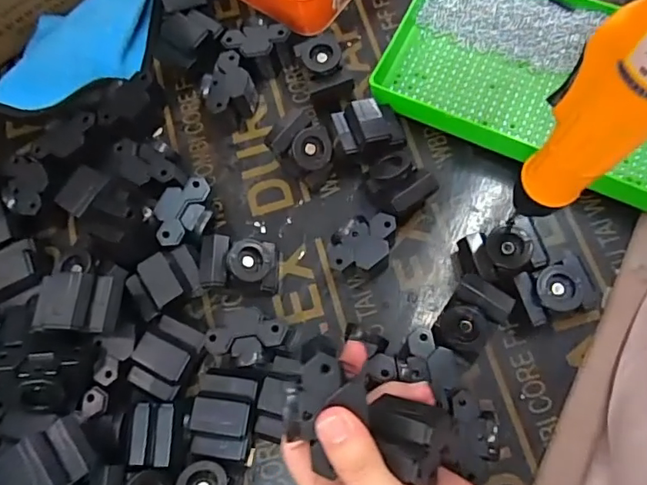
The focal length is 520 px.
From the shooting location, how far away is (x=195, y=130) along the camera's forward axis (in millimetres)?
464

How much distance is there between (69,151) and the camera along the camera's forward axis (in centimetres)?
43.2

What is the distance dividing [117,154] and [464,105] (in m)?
0.287

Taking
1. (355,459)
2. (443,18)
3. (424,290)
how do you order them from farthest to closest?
(443,18)
(424,290)
(355,459)

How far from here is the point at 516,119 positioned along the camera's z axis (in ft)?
1.376

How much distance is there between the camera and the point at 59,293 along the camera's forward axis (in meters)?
0.376

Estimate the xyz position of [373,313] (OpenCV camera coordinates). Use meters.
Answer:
(0.039, 0.054, 0.403)

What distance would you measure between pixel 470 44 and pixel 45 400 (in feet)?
1.400

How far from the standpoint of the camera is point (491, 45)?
436mm

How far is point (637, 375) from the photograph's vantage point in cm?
31.6

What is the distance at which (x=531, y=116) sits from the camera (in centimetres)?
41.8

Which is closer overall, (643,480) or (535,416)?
(643,480)

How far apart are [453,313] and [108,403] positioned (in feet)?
0.813

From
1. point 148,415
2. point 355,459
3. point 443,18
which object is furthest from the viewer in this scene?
point 443,18

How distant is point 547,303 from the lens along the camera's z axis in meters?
0.351

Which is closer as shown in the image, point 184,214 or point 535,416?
point 535,416

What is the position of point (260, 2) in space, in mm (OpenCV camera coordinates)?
(-57, -221, 474)

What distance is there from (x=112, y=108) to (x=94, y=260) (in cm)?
13.1

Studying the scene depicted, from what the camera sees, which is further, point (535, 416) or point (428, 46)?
point (428, 46)

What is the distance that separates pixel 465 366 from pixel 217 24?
35.0cm

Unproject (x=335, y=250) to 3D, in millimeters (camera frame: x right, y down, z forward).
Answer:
(10, 5, 382)

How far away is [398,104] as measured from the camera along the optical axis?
0.417 meters

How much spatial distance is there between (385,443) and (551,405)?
174 mm
